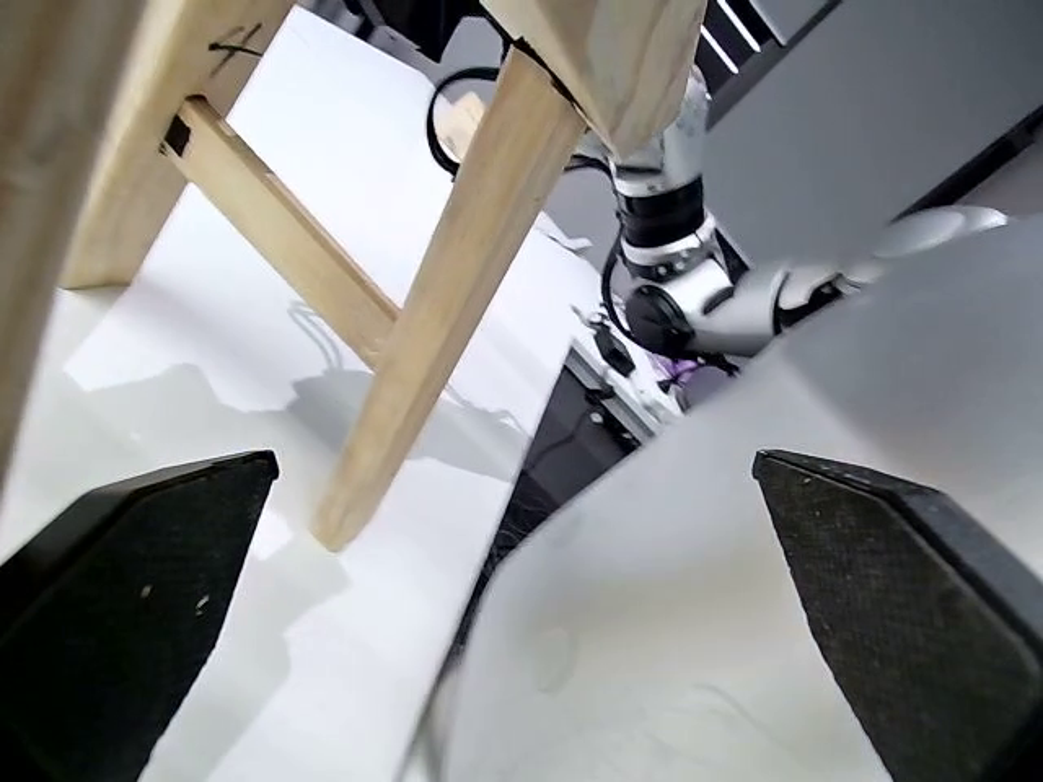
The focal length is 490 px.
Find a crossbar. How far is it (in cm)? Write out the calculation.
Position in the image: (286, 238)
Edge pixels: (259, 252), (306, 209)
Span in the image = sqrt((306 - 259)^2 + (252 - 209)^2) = 64 px
Real span ≈ 2.8 cm
Distance = focal length * real span / span in the image = 490 * 2.8 / 64 = 21.4 cm
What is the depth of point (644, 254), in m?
0.382
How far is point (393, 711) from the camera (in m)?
0.217
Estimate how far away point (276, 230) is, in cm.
20.9
